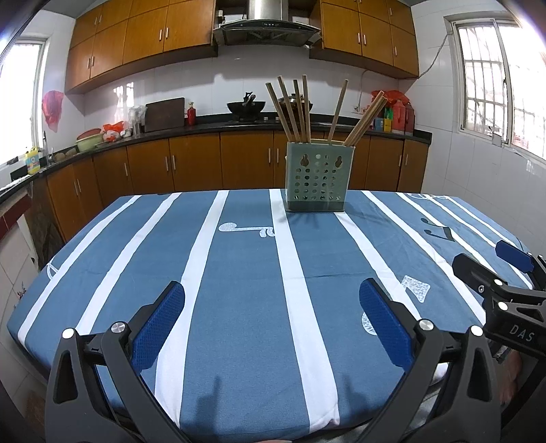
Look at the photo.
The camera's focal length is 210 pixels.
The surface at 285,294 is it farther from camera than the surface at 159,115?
no

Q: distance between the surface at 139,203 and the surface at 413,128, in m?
2.38 m

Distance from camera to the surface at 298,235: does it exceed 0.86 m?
no

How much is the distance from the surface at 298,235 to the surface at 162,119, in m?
1.95 m

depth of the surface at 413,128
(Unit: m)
1.69 m

